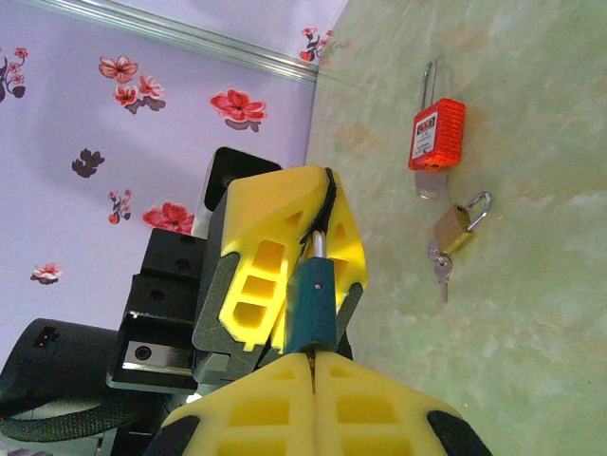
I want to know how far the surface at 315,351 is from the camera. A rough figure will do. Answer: Roughly 3 in from the viewpoint.
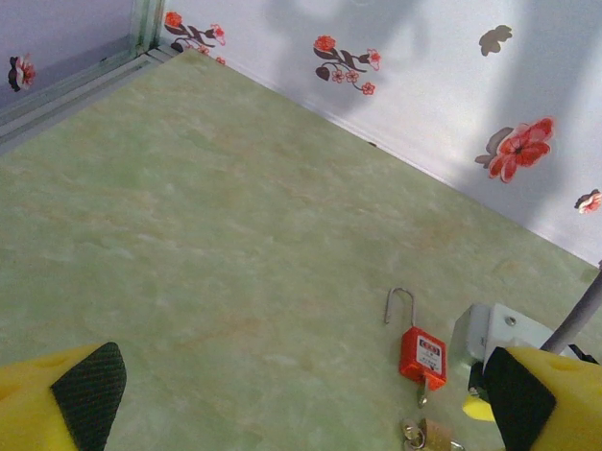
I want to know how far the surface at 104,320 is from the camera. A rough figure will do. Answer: Roughly 11 in from the viewpoint.
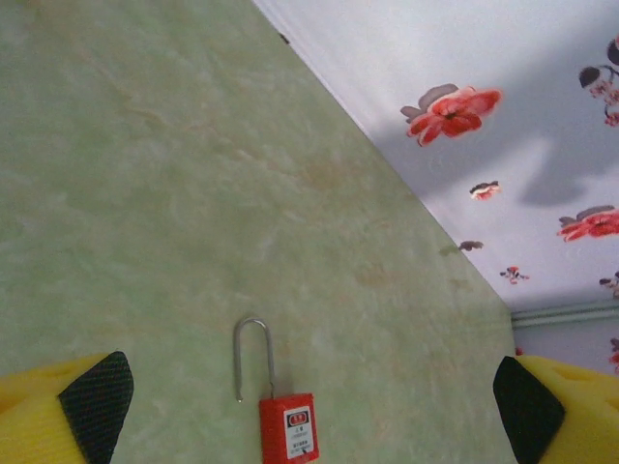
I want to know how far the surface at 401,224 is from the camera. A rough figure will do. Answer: Roughly 21 in from the viewpoint.
